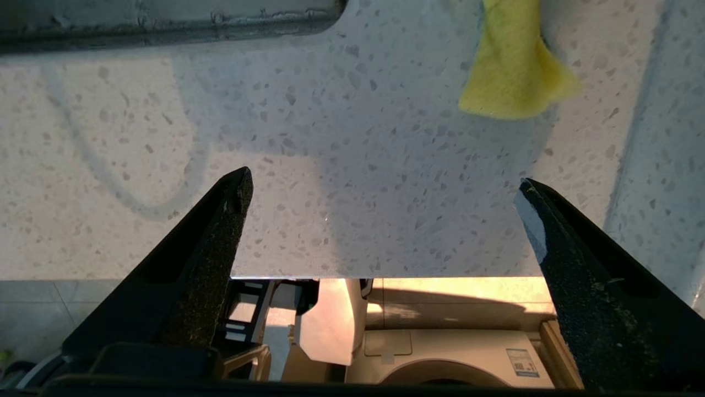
foreground pick, the soft yellow sponge near (512, 66) vs the surface at (356, 331) - the soft yellow sponge near (512, 66)
camera range to the surface at (264, 116) - 5.3 inches
the surface at (166, 86) depth - 5.2 inches
viewer distance to the surface at (204, 180) - 5.8 inches
lens-to-surface at (407, 364) distance - 44.7 inches
lens-to-surface at (292, 128) distance - 5.4 inches
the surface at (498, 326) depth from viewpoint - 48.9 inches
